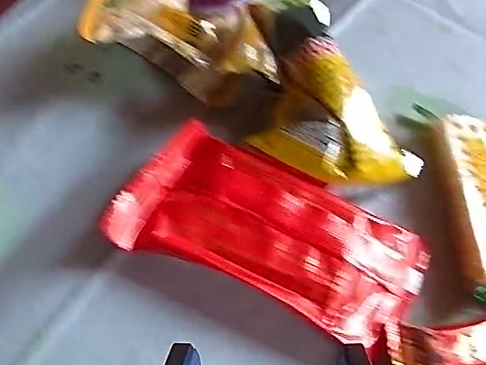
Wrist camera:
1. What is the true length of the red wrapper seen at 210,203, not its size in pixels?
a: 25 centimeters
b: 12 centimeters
b
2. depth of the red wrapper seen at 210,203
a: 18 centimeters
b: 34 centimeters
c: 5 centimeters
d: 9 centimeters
a
